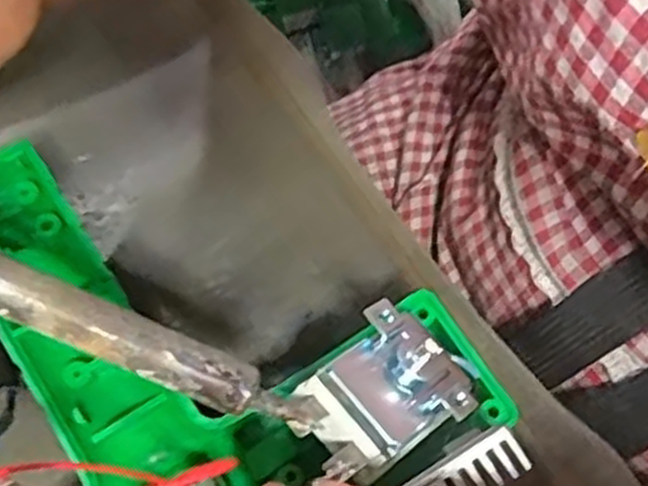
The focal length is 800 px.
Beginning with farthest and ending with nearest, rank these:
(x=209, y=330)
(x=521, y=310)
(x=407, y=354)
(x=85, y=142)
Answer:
(x=521, y=310)
(x=85, y=142)
(x=209, y=330)
(x=407, y=354)

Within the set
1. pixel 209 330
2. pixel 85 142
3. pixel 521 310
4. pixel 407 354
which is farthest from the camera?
pixel 521 310

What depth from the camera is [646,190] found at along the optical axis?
24.9cm

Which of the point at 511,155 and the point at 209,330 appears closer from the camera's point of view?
the point at 209,330

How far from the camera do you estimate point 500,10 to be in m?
0.264

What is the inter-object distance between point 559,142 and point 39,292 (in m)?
0.177

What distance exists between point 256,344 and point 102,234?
0.063m

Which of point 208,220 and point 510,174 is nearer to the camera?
point 208,220

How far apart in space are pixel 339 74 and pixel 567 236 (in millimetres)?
868

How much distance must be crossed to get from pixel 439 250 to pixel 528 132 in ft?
0.252

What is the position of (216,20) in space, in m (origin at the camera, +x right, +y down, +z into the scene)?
(-0.038, -0.080, 0.303)

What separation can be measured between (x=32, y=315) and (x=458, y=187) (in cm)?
22.8

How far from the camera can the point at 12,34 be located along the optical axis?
0.721 feet

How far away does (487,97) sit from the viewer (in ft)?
1.241

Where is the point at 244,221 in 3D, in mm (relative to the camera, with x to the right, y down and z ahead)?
(-26, -6, 265)

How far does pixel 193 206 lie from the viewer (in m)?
0.268

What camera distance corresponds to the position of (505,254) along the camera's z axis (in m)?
0.318

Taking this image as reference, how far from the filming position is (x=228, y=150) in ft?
0.909

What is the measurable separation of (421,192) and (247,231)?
0.143 m

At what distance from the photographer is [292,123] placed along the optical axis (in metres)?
0.289

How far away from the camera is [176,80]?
29.0 cm

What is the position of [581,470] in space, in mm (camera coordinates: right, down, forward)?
(80, 71, 238)

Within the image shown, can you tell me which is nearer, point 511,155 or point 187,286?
point 187,286
